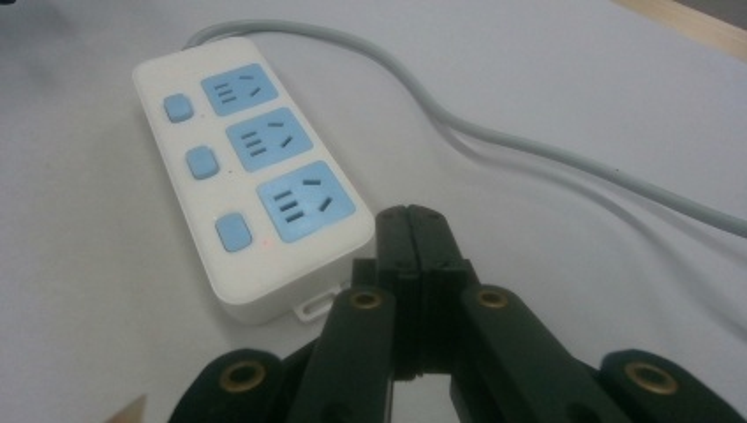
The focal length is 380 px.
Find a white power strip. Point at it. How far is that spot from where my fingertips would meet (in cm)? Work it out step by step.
Where the fingertips would meet: pixel (403, 233), depth ≈ 11.2 cm
White power strip: pixel (279, 215), depth ≈ 16.3 cm
Ahead = object depth − fingertip depth = 16.3 − 11.2 = 5.1 cm
Right of the fingertips ≈ -4.9 cm
Down from the fingertips ≈ -0.5 cm
Straight-line distance = √(ahead² + right² + down²) = √(5.1² + (-4.9)² + (-0.5)²) = 7.1 cm
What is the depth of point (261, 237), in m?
0.157
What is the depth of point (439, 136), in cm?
23.2
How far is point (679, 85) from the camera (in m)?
0.269
